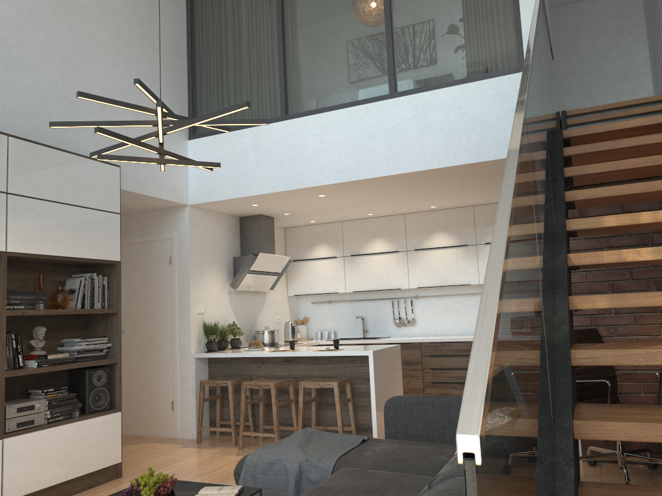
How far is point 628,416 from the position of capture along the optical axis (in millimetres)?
1614

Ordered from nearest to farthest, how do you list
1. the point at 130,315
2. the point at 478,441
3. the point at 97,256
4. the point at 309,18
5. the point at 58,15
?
the point at 478,441 < the point at 97,256 < the point at 58,15 < the point at 309,18 < the point at 130,315

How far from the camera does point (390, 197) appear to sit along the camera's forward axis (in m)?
6.13

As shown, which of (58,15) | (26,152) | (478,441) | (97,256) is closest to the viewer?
(478,441)

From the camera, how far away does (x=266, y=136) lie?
5716 mm

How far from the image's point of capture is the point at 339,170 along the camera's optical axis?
17.5 ft

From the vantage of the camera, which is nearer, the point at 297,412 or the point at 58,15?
the point at 58,15

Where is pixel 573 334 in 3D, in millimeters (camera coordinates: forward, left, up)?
(2210, -933, -335)

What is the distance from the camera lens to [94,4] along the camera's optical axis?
509 centimetres

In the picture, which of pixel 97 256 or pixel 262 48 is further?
pixel 262 48

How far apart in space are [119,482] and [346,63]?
161 inches

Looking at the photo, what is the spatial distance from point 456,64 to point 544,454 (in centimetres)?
434

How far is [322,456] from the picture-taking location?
10.3 ft

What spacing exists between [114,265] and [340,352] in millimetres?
2084

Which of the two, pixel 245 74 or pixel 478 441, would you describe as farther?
pixel 245 74

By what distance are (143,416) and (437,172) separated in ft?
12.9

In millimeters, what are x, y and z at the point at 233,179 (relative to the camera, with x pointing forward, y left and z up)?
(5836, 990, 701)

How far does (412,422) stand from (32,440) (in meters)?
2.49

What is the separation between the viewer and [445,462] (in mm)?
2960

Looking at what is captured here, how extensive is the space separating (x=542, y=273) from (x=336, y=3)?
183 inches

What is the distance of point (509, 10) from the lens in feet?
15.9

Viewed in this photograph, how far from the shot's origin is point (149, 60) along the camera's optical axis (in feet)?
18.6

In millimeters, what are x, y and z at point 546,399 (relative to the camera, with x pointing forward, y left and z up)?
(1418, -533, -375)
